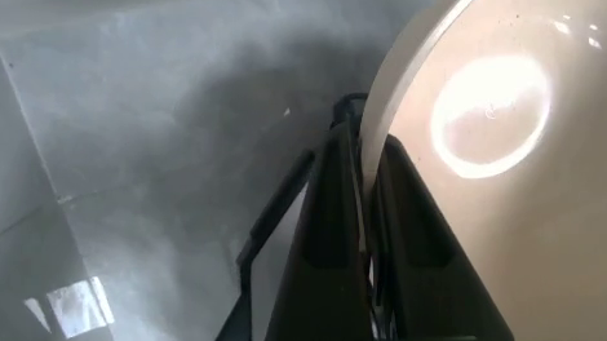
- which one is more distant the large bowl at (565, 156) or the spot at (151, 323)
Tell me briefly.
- Farther: the spot at (151, 323)
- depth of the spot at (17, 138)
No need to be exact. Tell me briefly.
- Estimated at 23in.
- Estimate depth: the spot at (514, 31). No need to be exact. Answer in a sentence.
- Its depth is about 6in.
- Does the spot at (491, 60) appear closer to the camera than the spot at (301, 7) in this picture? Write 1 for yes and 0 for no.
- 1
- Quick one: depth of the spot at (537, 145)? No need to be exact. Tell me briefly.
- 6in or so.
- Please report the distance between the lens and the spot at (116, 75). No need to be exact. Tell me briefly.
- 25in or so.
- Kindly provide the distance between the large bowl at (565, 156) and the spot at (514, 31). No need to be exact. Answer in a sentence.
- My estimate is 2in.
